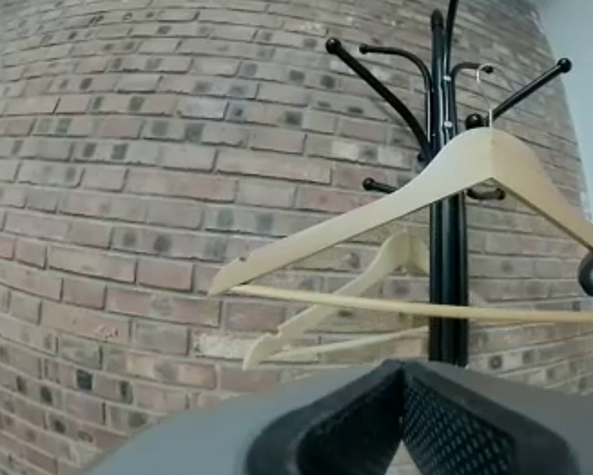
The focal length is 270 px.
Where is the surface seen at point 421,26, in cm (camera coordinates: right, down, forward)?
(32.4, -64.2, 63.5)

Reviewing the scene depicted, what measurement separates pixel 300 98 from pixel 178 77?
0.954 feet

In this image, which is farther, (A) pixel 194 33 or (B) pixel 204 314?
(A) pixel 194 33

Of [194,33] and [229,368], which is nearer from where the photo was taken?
[229,368]

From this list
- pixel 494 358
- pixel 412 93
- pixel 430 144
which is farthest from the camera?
pixel 412 93

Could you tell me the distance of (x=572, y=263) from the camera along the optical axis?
1.629ft

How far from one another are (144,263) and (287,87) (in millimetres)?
463

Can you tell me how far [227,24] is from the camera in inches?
24.80

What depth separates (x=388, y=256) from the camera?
34.9 cm

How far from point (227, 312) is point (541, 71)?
3.975 feet

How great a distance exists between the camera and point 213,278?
52.2 cm

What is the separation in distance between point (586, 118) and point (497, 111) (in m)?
0.739

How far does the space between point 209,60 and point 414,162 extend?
537 millimetres

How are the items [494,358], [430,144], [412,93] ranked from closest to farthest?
1. [430,144]
2. [494,358]
3. [412,93]

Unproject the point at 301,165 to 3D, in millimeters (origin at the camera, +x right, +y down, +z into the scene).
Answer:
(7, -144, 556)

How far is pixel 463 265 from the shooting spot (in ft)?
0.971

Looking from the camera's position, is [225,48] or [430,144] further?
[225,48]

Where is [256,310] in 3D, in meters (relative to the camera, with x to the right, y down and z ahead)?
(-0.075, 0.132, 0.511)

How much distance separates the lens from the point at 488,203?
0.532m

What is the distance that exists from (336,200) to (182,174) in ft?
1.017

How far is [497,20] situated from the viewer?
65.9 cm

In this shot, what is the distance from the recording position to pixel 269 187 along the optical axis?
1.802ft

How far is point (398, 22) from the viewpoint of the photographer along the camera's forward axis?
636 mm
